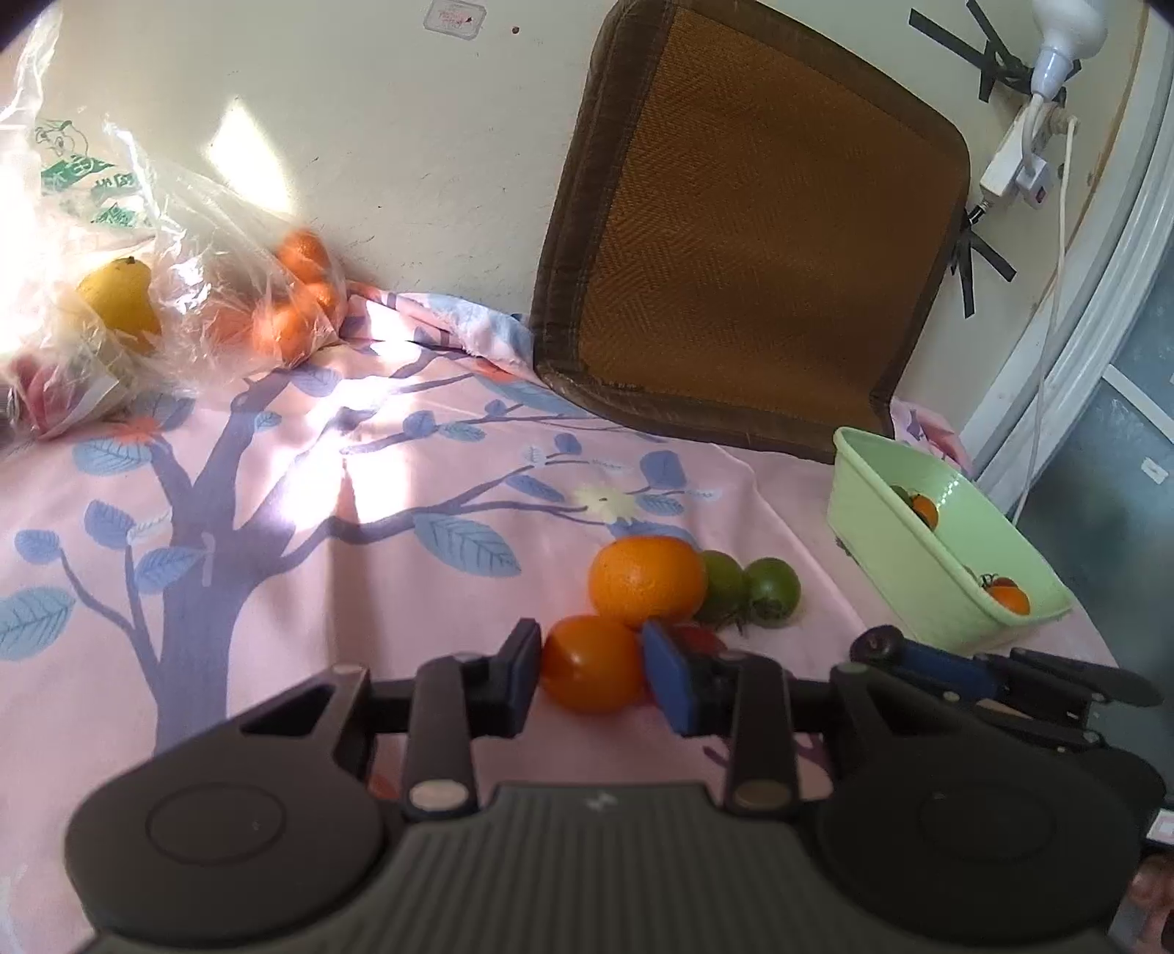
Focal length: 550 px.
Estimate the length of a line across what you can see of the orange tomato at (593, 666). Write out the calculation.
Physical size ≈ 2.9 cm
Edges: (593, 615), (593, 715)
Size in pixels = 715 - 615 = 100 px
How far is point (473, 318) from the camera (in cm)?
33.4
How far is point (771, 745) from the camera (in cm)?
6.9
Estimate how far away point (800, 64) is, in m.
0.272
